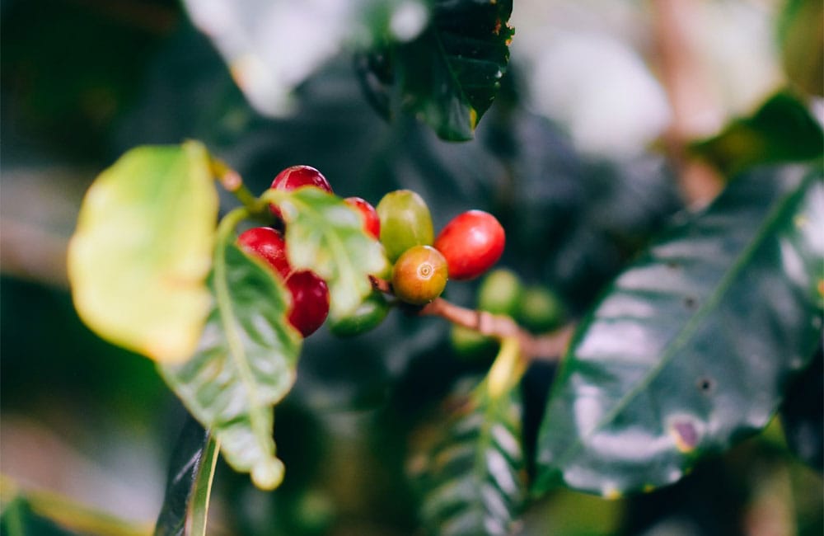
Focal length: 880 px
| the cluster of coffee cherries size along longest axis | 5.3 centimeters. |
| lens-to-green coffee cherry near (x=404, y=223) distance | 19.0 centimeters. |
| width of the green leaf near (x=241, y=364) in scene | 2.4 centimeters. |
